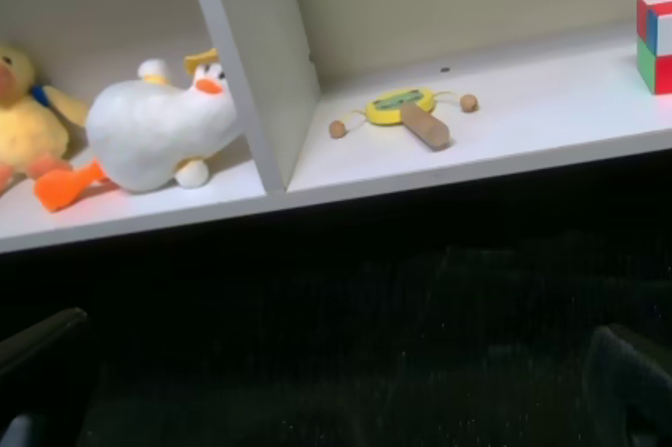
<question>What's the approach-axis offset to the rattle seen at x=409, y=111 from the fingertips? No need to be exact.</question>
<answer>around 27cm</answer>
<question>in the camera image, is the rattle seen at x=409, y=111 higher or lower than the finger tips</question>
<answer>higher</answer>
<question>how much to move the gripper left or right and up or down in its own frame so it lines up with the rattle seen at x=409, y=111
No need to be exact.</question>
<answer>right: 4cm and down: 7cm</answer>
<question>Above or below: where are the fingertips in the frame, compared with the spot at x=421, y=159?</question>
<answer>below</answer>
